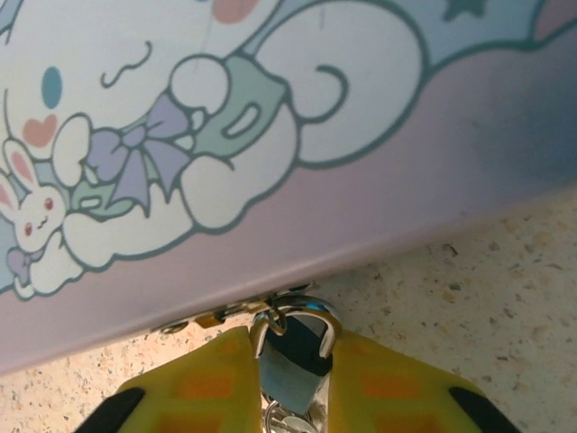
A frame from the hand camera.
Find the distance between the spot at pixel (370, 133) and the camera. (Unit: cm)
The camera is 4.0 centimeters from the spot at pixel (370, 133).
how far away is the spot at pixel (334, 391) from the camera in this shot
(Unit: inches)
Somewhere near 2.6 inches.
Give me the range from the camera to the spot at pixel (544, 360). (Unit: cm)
9.1 centimeters, roughly.
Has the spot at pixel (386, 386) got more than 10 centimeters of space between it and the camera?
no
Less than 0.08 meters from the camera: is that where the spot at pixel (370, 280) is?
no
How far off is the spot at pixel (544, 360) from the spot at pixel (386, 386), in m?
I'd say 0.055 meters.
